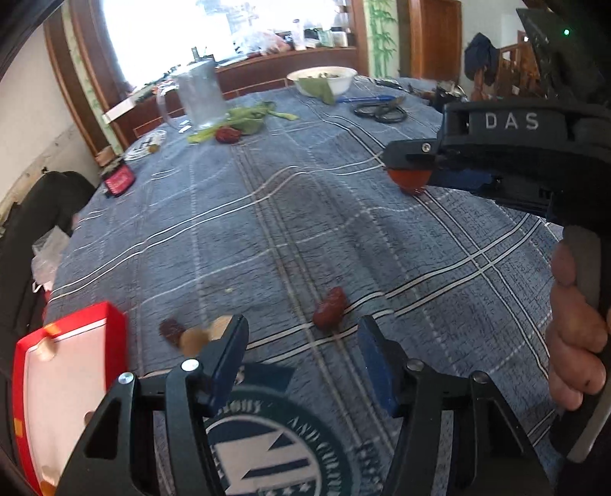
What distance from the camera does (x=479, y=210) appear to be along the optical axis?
0.182 metres

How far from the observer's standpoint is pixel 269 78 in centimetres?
70.2

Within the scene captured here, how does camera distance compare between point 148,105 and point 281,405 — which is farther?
point 148,105

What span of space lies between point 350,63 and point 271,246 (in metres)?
0.915

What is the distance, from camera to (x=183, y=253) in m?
0.201

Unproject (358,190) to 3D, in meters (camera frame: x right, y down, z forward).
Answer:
(0.050, -0.061, 0.202)

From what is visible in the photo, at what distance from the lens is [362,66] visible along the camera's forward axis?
68.0cm

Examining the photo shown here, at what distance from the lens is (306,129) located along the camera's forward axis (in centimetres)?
31.3

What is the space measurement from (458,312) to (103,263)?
366 millimetres

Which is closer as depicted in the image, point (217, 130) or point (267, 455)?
point (267, 455)

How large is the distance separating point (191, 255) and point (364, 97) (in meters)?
0.422

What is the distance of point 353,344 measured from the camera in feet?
0.441

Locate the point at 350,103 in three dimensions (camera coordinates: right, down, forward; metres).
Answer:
(0.088, -0.287, 0.364)

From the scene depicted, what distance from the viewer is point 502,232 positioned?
0.163 m

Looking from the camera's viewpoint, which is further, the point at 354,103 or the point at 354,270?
the point at 354,103

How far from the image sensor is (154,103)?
2.292 feet

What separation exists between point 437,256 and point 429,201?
0.219ft

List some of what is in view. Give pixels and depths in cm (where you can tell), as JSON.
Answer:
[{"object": "red box", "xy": [69, 382]}, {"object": "red date", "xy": [329, 308], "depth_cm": 14.3}]
